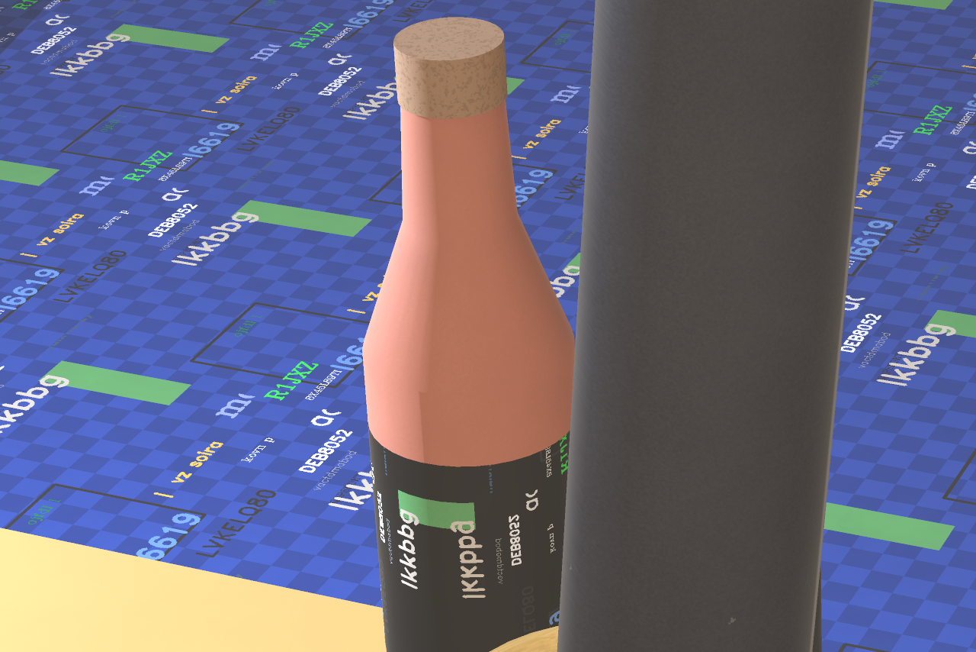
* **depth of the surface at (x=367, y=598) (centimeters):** 245
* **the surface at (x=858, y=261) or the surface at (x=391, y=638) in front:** surface at (x=391, y=638)
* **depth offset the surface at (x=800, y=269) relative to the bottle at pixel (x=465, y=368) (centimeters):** -37
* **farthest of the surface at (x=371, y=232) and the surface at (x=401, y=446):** surface at (x=371, y=232)
